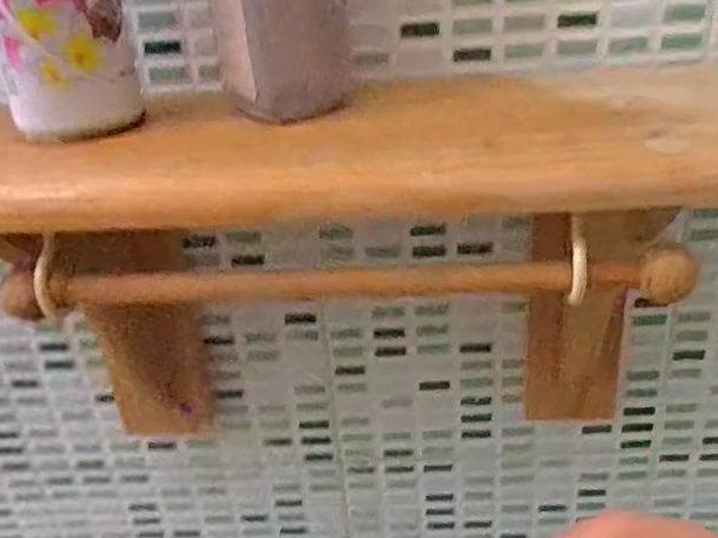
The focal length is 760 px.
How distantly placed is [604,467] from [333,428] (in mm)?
174

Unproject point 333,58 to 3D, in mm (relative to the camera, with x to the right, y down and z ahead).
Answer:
(-10, -89, 342)

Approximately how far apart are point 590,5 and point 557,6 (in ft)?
0.050

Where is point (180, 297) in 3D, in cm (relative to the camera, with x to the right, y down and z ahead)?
(-6.6, 1.2, 29.1)

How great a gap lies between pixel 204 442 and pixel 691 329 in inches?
11.93

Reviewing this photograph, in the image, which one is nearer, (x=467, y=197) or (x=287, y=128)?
(x=467, y=197)

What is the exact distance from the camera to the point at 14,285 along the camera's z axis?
11.53 inches

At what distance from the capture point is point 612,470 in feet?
1.545

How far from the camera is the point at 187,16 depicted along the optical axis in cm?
38.5

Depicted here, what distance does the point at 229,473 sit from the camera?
49.4cm

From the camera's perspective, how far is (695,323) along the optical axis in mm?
429

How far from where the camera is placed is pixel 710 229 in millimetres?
405

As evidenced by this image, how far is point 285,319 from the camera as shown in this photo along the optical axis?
44.7 cm

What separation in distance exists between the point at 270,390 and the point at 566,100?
252 millimetres

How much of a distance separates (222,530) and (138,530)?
59 millimetres

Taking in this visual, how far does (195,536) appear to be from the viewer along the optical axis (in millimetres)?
520

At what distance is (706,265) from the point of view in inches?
16.33

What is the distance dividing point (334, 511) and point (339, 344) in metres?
0.128

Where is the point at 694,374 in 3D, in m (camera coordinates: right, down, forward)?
(0.200, 0.064, 0.442)
